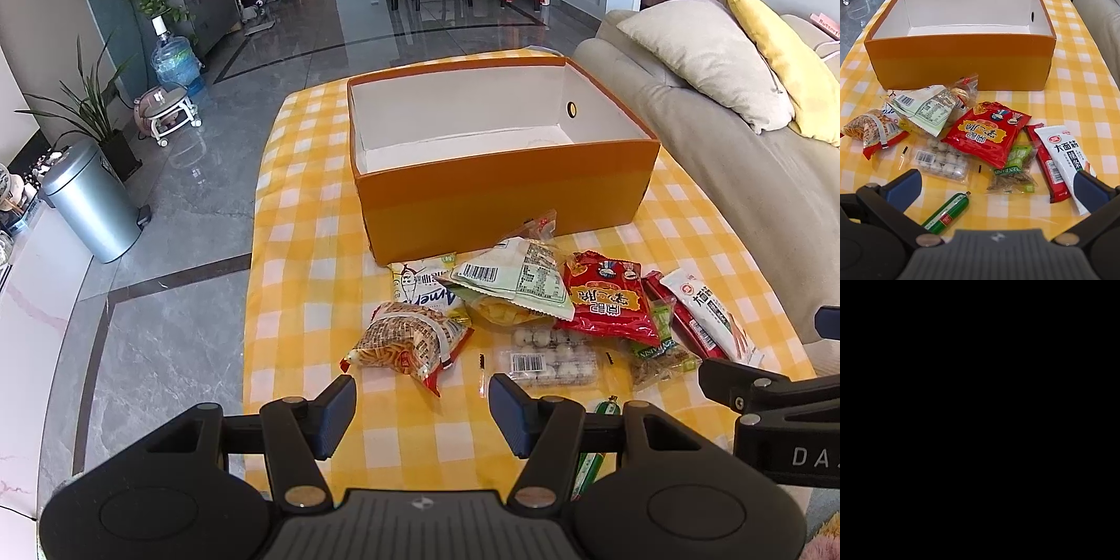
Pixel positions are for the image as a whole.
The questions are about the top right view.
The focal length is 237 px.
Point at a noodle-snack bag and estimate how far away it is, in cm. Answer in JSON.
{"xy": [873, 129], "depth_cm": 29.6}
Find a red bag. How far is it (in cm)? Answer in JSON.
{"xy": [989, 134], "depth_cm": 31.4}
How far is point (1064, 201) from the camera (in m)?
0.297
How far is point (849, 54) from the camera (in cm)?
46.9
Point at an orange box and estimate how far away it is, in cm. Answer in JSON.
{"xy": [958, 58], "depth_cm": 34.7}
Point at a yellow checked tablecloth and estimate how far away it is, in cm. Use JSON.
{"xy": [1078, 105], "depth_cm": 39.6}
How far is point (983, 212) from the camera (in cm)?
28.7
